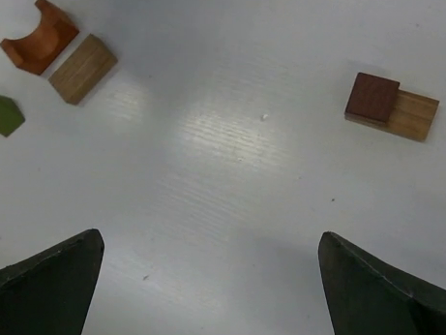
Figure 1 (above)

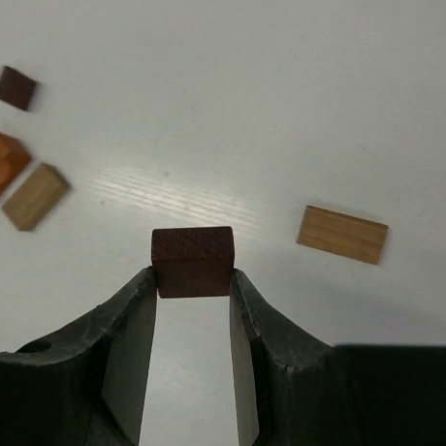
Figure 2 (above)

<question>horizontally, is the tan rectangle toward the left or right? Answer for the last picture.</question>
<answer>right</answer>
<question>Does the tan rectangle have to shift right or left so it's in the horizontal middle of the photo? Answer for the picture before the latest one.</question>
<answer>right</answer>
